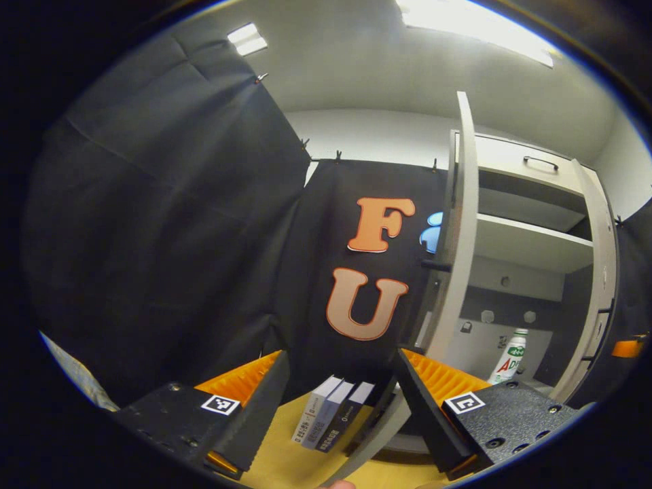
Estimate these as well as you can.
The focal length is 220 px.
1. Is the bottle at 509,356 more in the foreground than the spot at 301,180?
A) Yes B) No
A) Yes
